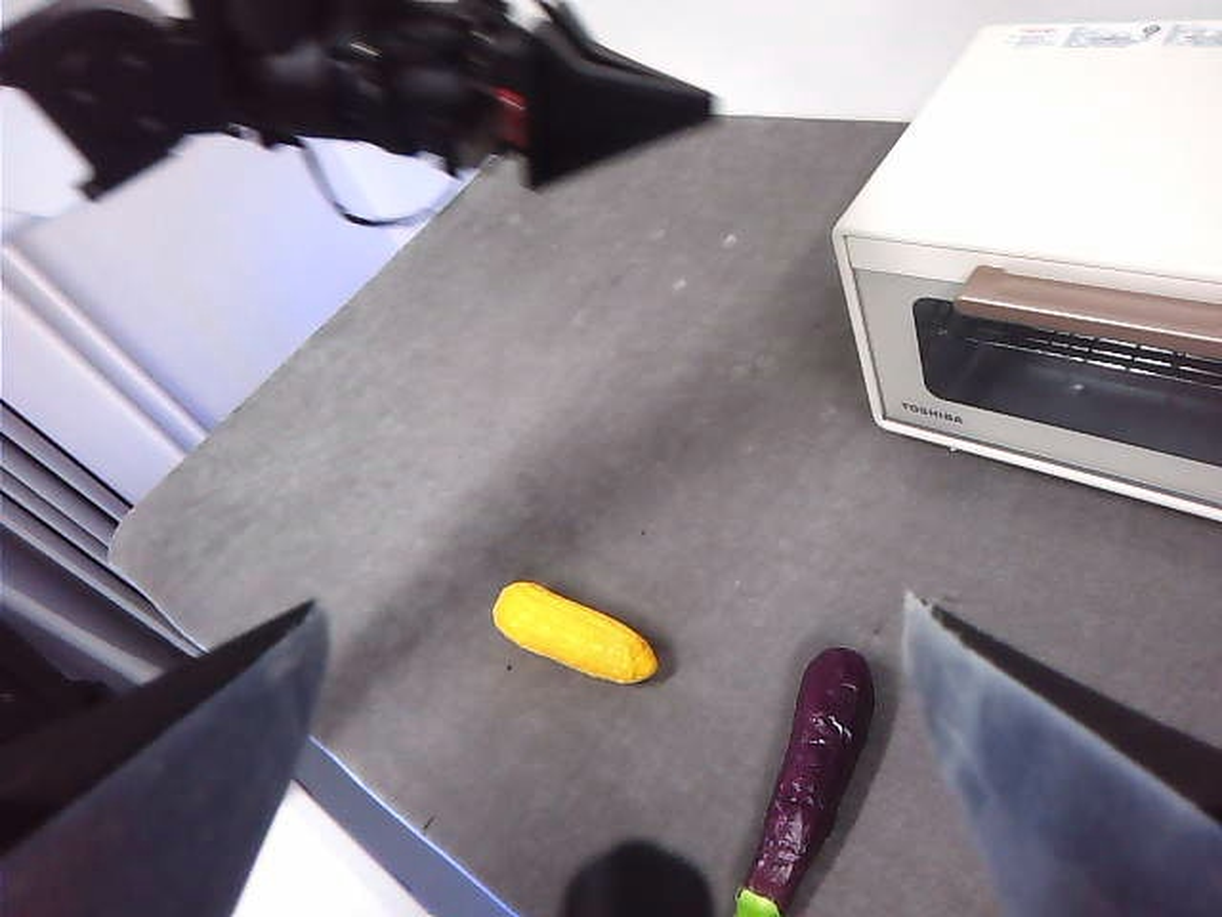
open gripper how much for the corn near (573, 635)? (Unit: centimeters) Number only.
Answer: 4.1
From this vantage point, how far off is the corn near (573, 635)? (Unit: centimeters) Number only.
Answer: 57.2
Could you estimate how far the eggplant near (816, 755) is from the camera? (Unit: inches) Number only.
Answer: 18.4
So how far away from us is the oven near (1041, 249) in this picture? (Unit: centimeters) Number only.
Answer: 41.7
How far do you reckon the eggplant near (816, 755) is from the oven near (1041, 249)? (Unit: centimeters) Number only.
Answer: 28.4
